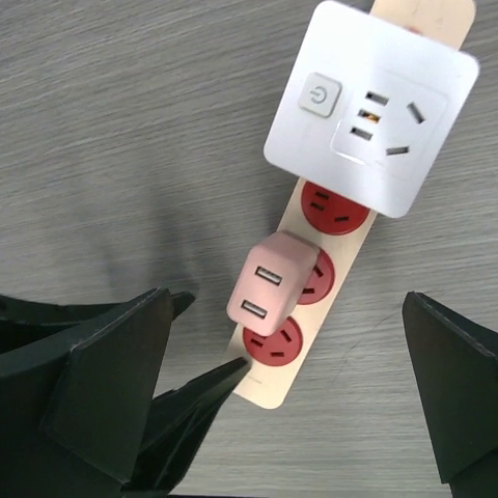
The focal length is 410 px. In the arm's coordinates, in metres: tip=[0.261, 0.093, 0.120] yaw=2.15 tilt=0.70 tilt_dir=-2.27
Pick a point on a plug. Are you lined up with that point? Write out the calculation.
Plug: pixel (278, 265)
Spot straight below the gripper: (311, 266)
Offset right in the image ~ -0.011 m
Offset up in the image ~ 0.004 m
Image right, in the arm's axes = (cos(yaw), sin(yaw)) = (cos(2.15), sin(2.15)) = (-0.547, 0.837)
Image up, in the arm's axes = (-sin(yaw), cos(yaw)) = (-0.837, -0.547)
Move = offset right * image right + offset up * image up = -0.011 * (-0.547, 0.837) + 0.004 * (-0.837, -0.547) = (0.003, -0.011) m
Goal = tip + move = (0.261, 0.093) + (0.003, -0.011) = (0.264, 0.082) m
Length of the move = sqrt(0.003**2 + (-0.011)**2) = 0.011 m
Lined up (within 0.02 m)? 0.011 < 0.02, so yes
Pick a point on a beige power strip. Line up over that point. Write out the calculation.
Beige power strip: pixel (444, 21)
Spot straight below the gripper: (311, 266)
Offset right in the image ~ 0.055 m
Offset up in the image ~ 0.112 m
Image right, in the arm's axes = (cos(yaw), sin(yaw)) = (cos(2.15), sin(2.15)) = (-0.547, 0.837)
Image up, in the arm's axes = (-sin(yaw), cos(yaw)) = (-0.837, -0.547)
Move = offset right * image right + offset up * image up = 0.055 * (-0.547, 0.837) + 0.112 * (-0.837, -0.547) = (-0.124, -0.015) m
Goal = tip + move = (0.261, 0.093) + (-0.124, -0.015) = (0.137, 0.078) m
Length of the move = sqrt((-0.124)**2 + (-0.015)**2) = 0.125 m
Lined up before moving (within 0.02 m)? 0.125 >= 0.02, so no
